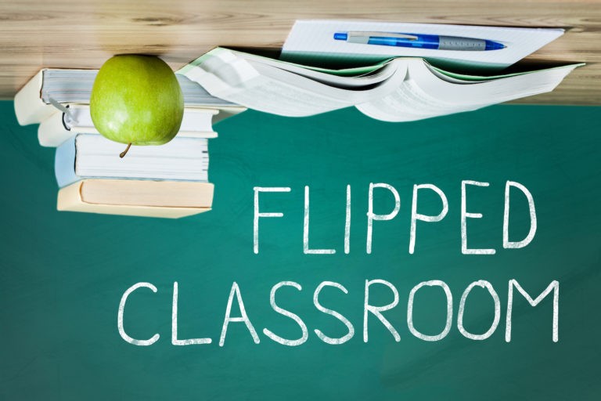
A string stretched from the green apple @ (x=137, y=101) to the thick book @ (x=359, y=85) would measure 18.9 centimetres.
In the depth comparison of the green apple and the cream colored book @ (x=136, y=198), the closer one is the green apple.
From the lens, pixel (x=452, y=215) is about 139.4 centimetres away.
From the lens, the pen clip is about 86.8 centimetres away.
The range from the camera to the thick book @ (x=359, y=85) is 92.5 centimetres.
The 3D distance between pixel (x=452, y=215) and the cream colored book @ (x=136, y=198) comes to 47.5 centimetres.
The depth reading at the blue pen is 87.6 centimetres.
